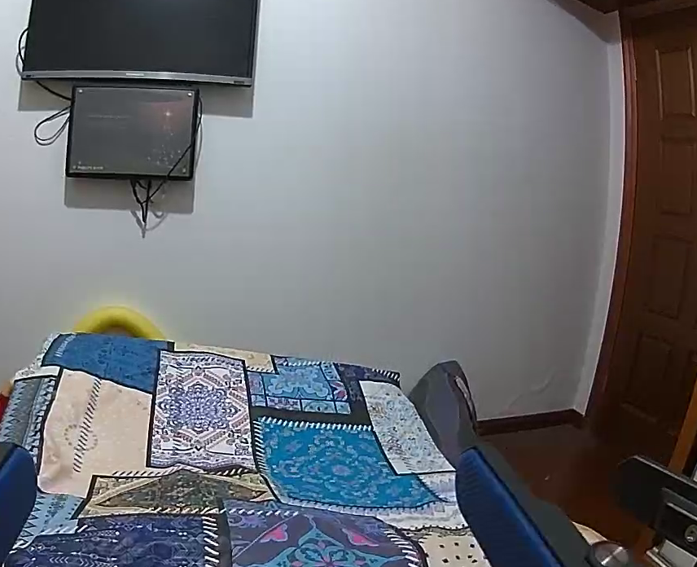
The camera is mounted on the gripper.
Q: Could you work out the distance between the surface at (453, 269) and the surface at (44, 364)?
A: 1.50 m
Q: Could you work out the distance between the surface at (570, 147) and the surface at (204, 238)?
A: 1.60 m
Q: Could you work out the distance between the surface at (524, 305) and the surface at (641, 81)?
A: 1.22 m
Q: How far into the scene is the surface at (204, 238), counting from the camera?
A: 1.55 m
